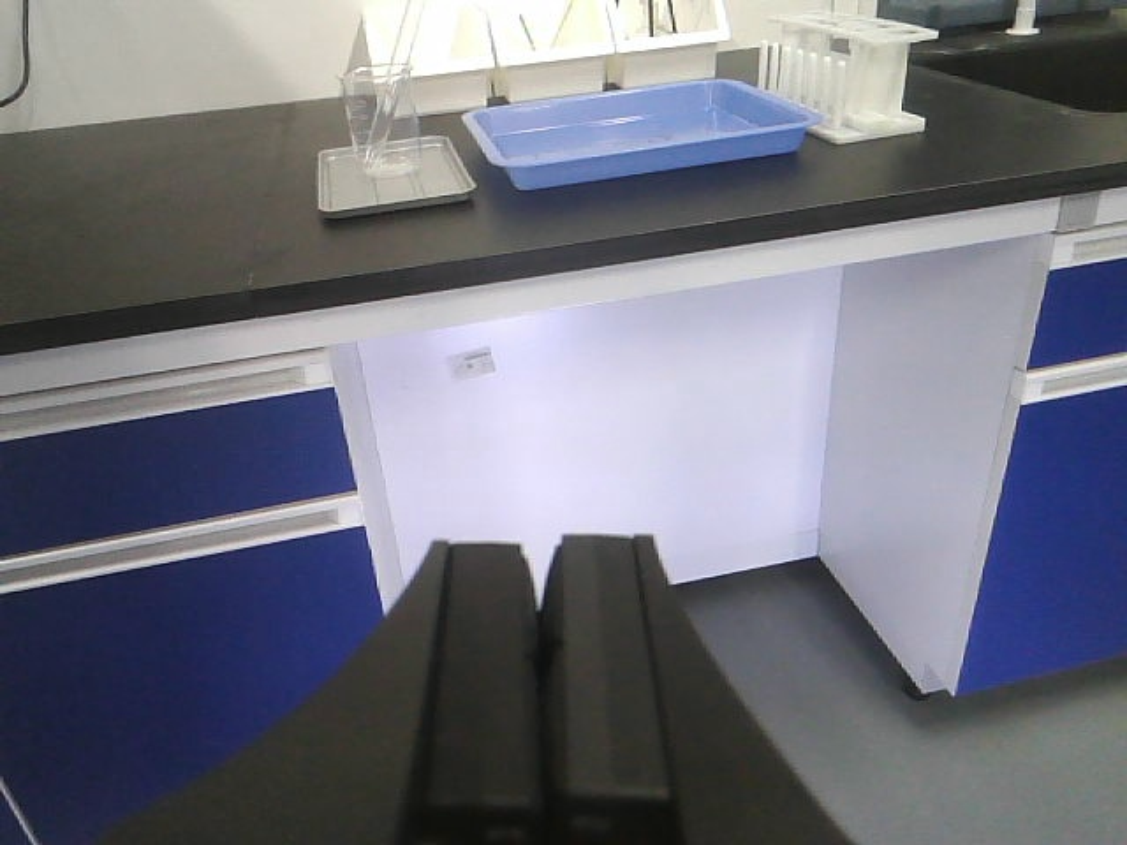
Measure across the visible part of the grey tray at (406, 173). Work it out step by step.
True size ≈ 14.4 cm
Edges: (320, 186), (464, 166)
Size in pixels = sqrt((464 - 320)^2 + (186 - 166)^2) = 145 px
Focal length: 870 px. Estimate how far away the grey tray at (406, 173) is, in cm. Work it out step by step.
Depth = focal length * true size / size in pixels = 870 * 14.4 / 145 = 86.4 cm
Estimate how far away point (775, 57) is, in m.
1.02
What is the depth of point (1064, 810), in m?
1.00
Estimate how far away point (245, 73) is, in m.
1.27
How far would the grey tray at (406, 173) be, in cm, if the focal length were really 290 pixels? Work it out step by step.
Depth = focal length * true size / size in pixels = 290 * 14.4 / 145 = 28.8 cm
